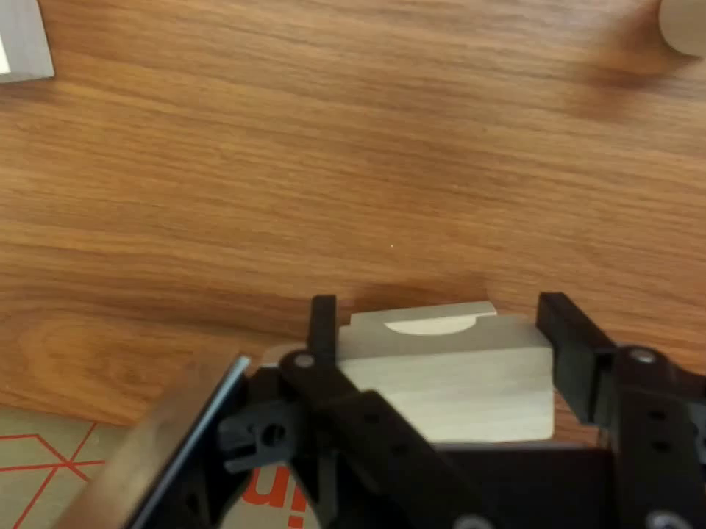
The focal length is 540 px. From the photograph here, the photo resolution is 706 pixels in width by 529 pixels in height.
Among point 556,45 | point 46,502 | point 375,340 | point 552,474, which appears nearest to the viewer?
point 552,474

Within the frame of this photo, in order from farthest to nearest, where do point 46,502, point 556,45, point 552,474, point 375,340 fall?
point 46,502
point 556,45
point 375,340
point 552,474

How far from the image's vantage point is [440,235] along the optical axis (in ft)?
0.76

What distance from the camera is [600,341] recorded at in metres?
0.13

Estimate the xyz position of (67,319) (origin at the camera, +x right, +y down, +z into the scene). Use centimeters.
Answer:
(-13.4, 2.6, 25.3)

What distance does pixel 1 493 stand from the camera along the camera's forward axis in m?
0.24

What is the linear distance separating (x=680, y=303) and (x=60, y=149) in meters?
0.28

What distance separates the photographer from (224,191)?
0.760 ft

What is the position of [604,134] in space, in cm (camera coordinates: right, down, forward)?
(10.0, -5.2, 21.6)

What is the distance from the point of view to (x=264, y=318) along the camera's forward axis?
247mm

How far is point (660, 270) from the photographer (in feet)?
0.75

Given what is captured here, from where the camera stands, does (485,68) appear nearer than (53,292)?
Yes

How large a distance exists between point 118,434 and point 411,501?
24.7cm

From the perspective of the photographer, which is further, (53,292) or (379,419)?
(53,292)

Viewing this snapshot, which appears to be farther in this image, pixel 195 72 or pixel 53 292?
pixel 53 292

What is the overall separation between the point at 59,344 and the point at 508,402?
0.693 feet

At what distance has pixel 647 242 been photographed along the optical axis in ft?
0.74

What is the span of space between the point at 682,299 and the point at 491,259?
0.08 metres

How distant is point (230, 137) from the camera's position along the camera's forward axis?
0.23 m

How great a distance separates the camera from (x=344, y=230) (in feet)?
0.77

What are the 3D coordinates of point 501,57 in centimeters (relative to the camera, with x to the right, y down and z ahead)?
(5.8, -8.1, 21.1)

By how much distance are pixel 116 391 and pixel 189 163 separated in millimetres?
119

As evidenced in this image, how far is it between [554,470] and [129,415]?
0.23m
